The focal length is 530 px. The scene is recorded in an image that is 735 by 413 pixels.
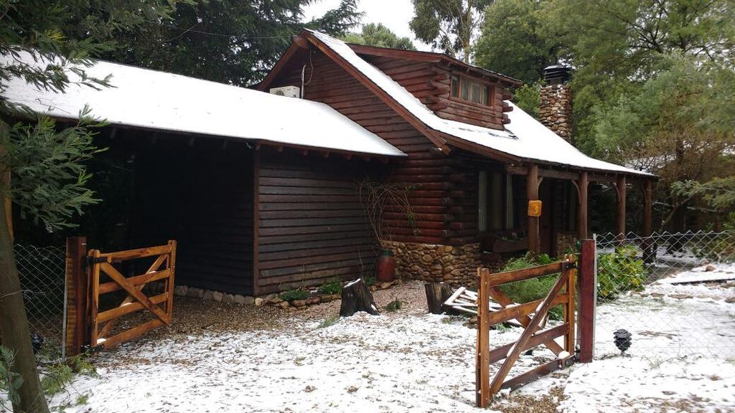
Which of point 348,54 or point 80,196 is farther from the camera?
point 348,54

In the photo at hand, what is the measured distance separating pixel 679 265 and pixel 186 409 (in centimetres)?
1483

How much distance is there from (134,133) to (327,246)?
175 inches

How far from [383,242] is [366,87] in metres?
3.89

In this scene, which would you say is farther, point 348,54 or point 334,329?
point 348,54

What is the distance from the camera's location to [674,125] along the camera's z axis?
18.8m

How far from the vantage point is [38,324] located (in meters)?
8.38

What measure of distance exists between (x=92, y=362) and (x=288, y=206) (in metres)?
5.00

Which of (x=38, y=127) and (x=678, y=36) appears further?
(x=678, y=36)

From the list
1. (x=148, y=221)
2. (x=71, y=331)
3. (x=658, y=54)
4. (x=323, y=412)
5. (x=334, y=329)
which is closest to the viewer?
(x=323, y=412)

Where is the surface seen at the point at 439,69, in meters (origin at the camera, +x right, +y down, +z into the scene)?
(1.82, -3.46, 13.38)

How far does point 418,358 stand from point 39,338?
438 cm

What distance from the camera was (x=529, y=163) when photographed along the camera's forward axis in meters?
11.0

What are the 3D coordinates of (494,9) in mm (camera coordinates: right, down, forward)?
(7230, -11244, 30297)

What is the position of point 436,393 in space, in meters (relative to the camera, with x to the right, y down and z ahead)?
(0.66, 1.80, 5.11)

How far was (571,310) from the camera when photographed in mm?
5844

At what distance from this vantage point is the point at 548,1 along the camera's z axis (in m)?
30.3

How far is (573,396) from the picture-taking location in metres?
4.89

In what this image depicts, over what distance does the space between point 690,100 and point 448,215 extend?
11.9 m

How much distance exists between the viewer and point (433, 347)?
6.80 meters

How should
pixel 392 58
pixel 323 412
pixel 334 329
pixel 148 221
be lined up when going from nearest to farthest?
pixel 323 412
pixel 334 329
pixel 148 221
pixel 392 58

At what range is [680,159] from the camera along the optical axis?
18.2m

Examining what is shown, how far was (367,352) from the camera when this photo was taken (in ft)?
21.6
